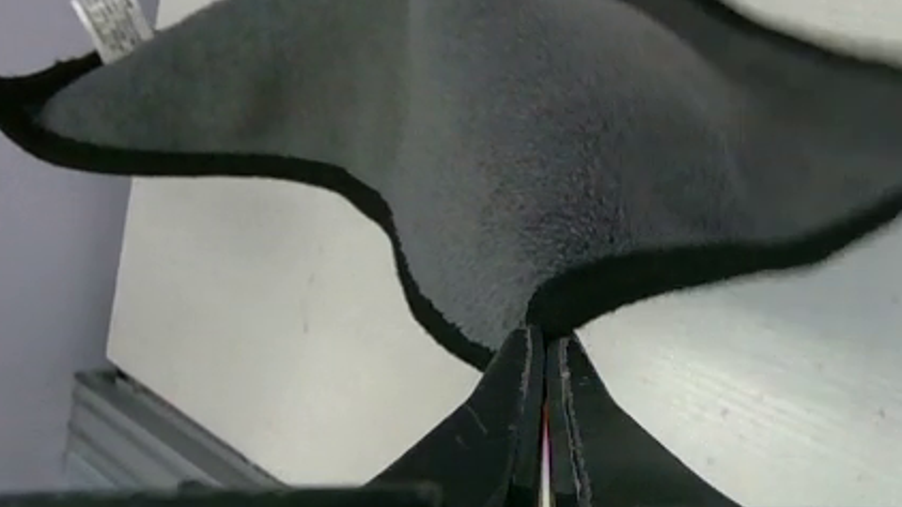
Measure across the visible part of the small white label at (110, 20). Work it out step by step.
Real size ≈ 2.1 cm
Endpoints: (87, 33), (140, 4)
Apparent size = sqrt((140 - 87)^2 + (33 - 4)^2) = 60 px
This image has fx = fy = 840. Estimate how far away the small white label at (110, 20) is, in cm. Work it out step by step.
Depth = focal length * real size / apparent size = 840 * 2.1 / 60 = 29.4 cm
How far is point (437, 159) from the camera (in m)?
0.206
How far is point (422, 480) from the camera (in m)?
0.081
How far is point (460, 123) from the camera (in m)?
0.205
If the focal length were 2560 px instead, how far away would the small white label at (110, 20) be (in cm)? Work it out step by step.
Depth = focal length * real size / apparent size = 2560 * 2.1 / 60 = 89.6 cm
